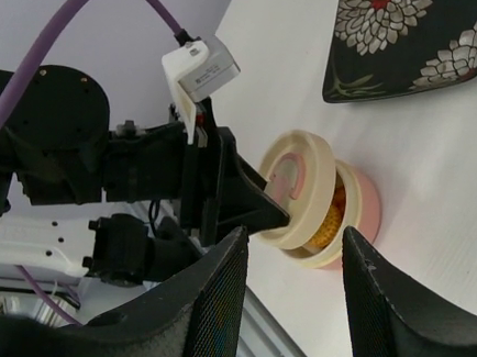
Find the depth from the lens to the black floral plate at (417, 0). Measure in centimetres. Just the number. 47.1
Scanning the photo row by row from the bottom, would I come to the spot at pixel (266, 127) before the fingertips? No
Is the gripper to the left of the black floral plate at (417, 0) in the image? Yes
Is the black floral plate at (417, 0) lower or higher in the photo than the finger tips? Higher
